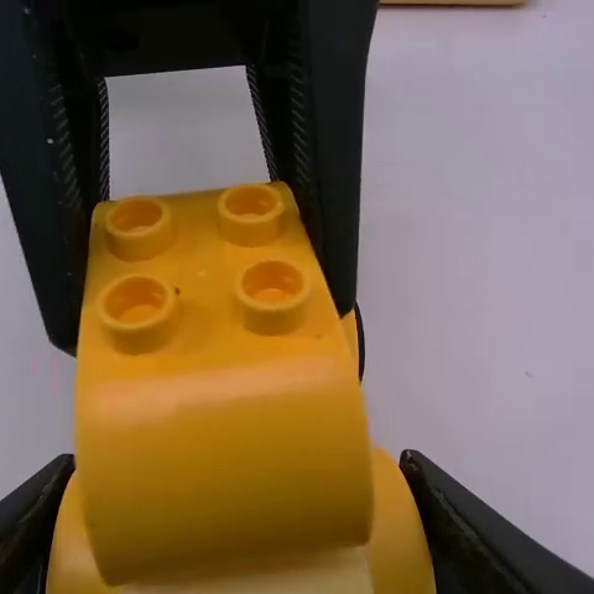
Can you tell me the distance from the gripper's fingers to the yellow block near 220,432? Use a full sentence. The separation between the fingertips and the yellow block near 220,432 measures 4.2 centimeters.
